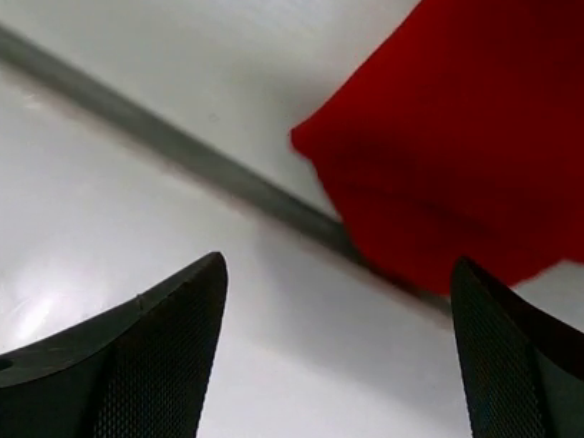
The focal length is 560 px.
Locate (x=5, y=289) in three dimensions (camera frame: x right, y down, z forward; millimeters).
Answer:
(-107, 26, 226)

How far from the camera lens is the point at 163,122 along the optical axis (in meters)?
0.170

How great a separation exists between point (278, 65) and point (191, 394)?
0.274 ft

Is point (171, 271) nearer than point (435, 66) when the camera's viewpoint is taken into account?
No

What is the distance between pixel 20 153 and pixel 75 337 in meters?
0.108

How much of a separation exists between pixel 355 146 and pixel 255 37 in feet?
0.126

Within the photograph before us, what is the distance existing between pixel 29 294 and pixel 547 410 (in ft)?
0.664

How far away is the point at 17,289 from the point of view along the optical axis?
0.224m

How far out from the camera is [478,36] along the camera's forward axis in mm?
126

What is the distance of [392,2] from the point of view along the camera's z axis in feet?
0.427

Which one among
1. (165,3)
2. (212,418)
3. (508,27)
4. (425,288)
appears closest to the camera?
(508,27)

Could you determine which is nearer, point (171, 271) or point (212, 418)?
point (171, 271)

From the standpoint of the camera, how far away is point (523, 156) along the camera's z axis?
0.442ft

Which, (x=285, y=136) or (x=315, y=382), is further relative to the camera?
(x=315, y=382)

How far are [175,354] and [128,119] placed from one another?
8.7cm

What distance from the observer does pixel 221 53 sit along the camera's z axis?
152mm

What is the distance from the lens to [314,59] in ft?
0.473

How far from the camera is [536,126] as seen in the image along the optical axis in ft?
0.433

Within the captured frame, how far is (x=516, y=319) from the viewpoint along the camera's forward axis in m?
0.096

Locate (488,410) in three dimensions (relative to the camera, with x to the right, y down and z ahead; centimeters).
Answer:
(3.5, 3.4, 9.8)

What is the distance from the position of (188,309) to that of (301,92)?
6.6 centimetres

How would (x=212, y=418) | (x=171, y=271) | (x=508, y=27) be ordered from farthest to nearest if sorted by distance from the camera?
(x=212, y=418), (x=171, y=271), (x=508, y=27)

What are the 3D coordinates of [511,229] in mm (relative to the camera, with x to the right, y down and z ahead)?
(60, 3, 149)
